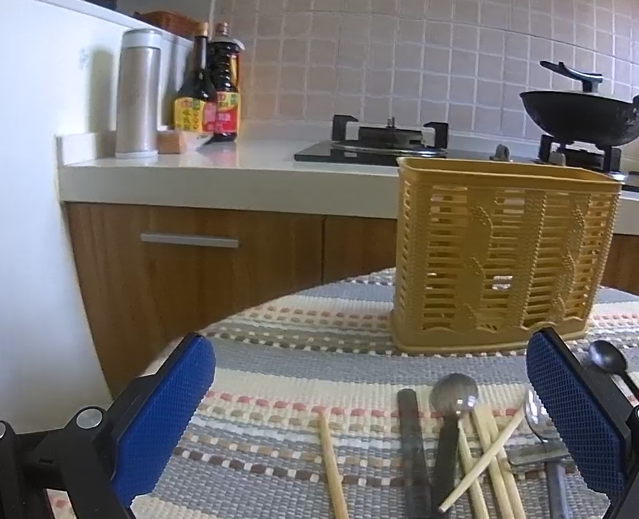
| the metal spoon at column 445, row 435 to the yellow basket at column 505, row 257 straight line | 136 millimeters |
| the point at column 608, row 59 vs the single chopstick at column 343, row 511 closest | the single chopstick at column 343, row 511 |
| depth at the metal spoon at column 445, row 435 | 214 millimeters |
